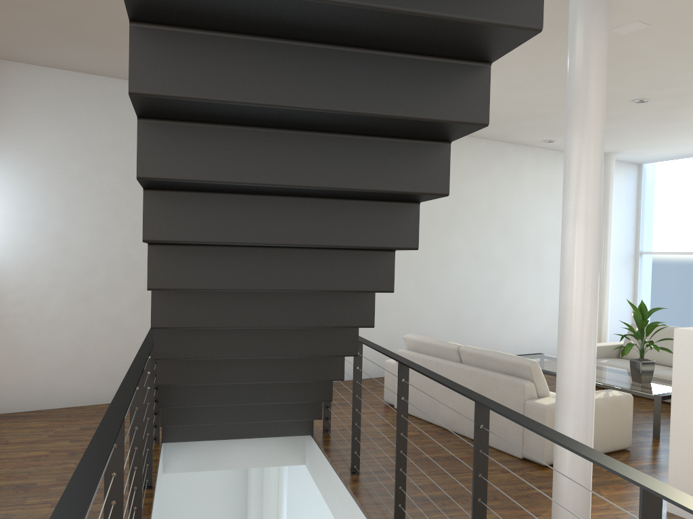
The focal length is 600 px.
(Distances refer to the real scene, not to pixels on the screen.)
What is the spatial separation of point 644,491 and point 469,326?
16.9 feet

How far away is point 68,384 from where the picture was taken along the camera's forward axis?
14.2 feet

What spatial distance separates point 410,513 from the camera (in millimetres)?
2661

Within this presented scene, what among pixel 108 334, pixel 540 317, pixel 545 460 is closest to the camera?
pixel 545 460

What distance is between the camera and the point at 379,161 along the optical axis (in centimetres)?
180

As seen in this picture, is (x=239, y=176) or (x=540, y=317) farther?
(x=540, y=317)

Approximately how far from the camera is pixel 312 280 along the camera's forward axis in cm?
226

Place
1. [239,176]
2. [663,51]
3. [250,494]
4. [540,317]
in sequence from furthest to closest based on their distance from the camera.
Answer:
[540,317], [250,494], [663,51], [239,176]

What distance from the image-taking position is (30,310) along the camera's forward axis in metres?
4.18

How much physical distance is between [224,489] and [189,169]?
473 cm

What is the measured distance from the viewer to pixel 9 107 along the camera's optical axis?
407 cm

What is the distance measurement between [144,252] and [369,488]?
2607 mm

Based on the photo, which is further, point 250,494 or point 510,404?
point 250,494

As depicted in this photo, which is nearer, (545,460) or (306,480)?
(545,460)

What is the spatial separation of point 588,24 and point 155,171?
1746 mm

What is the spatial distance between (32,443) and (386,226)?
8.79 ft

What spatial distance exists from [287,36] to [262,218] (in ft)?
2.17

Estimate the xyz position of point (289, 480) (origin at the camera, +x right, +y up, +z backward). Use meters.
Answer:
(-0.49, -1.78, -5.19)

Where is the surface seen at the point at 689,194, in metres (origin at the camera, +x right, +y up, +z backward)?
(4.06, 0.96, -7.11)

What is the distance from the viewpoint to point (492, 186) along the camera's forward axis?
634 centimetres

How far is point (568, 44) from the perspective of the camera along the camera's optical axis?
239cm

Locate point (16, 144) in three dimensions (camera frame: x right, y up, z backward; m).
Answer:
(-2.25, 0.89, -4.10)

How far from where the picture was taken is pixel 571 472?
2367 millimetres
